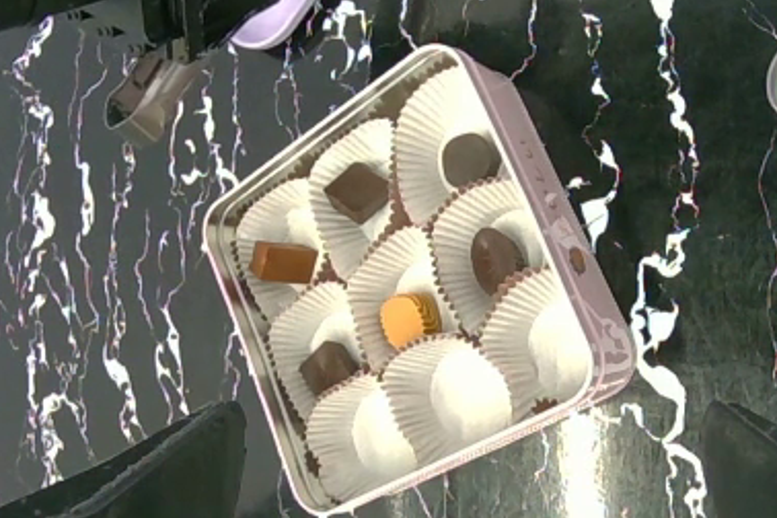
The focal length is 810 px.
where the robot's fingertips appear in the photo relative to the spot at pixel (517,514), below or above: Above.
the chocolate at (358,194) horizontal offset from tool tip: Left 0.06 metres.
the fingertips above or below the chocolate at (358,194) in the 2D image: Below.
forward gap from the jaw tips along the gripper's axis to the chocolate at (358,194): 0.25 metres.
